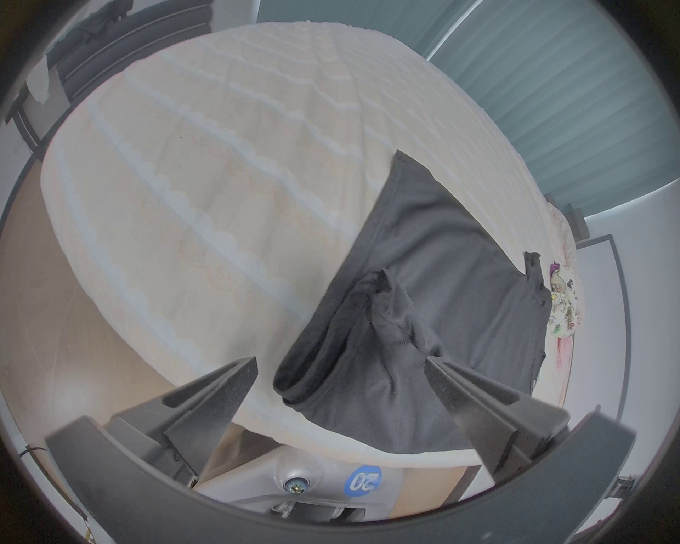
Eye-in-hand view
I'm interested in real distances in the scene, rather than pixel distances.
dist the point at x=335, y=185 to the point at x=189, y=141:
15.3 centimeters
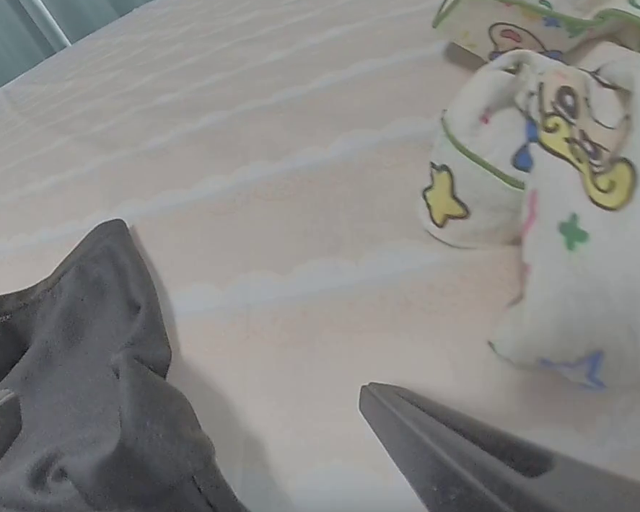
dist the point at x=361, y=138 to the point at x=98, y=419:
18.1 centimeters
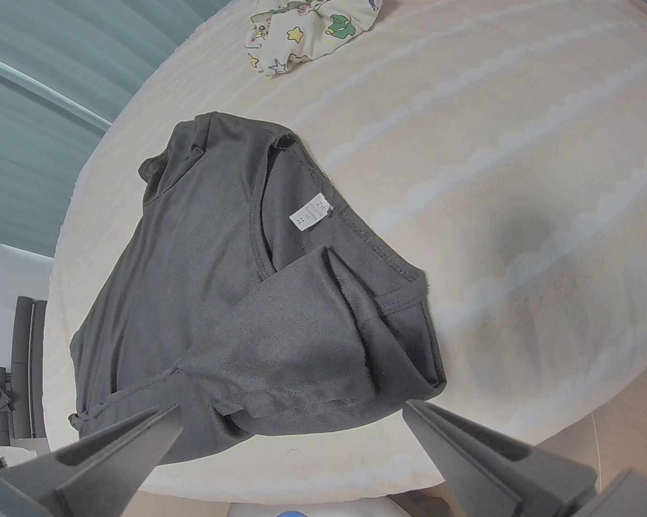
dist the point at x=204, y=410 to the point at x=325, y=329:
13.7 centimeters
